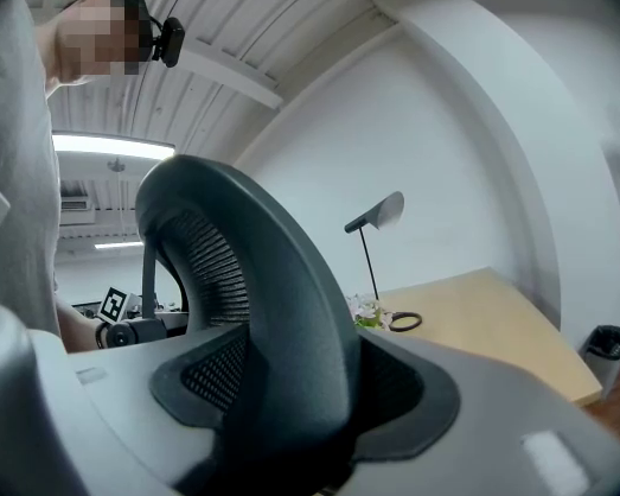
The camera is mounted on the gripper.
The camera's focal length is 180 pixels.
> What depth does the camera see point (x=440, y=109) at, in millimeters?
Maybe 793 millimeters.
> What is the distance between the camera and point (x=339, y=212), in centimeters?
The camera is 132.7 centimeters from point (x=339, y=212).
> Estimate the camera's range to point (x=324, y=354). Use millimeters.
65 millimeters from the camera.
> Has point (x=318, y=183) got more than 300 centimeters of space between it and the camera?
Nope.
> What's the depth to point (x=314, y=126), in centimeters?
Somewhere near 135.1 centimeters.
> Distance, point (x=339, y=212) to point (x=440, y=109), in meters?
~0.985 meters
